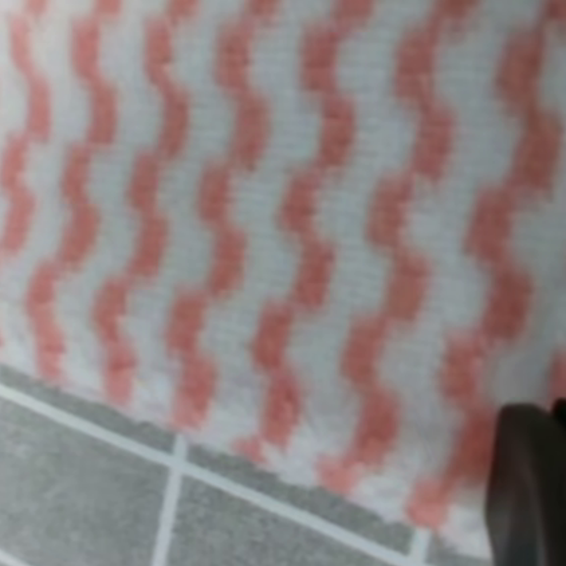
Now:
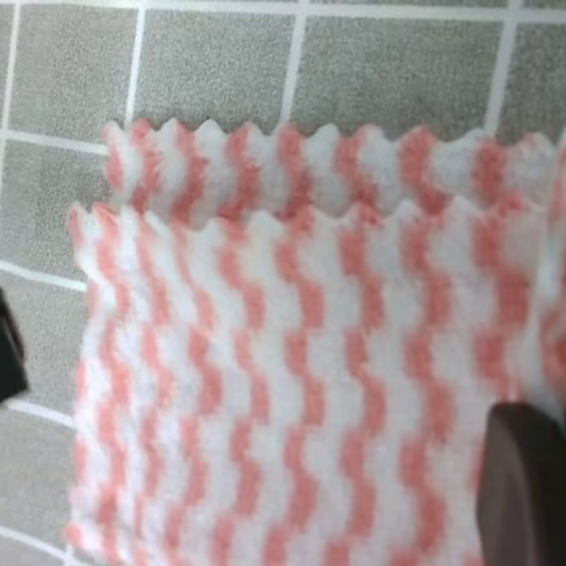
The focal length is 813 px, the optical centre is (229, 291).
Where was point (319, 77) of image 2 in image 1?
out of view
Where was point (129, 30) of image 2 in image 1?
out of view
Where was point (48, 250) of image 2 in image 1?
out of view
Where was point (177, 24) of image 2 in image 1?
out of view
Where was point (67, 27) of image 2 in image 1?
out of view
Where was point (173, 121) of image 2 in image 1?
out of view
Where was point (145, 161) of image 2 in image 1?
out of view
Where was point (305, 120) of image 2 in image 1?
out of view
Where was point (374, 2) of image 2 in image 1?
out of view
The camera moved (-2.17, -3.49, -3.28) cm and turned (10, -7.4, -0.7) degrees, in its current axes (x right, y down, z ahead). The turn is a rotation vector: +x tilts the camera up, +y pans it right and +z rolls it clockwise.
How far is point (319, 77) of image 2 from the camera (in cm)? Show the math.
In image 1: out of view, so can't triangulate
Estimated depth: about 18.4 cm
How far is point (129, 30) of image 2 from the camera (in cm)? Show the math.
In image 1: out of view, so can't triangulate
Estimated depth: about 21.3 cm
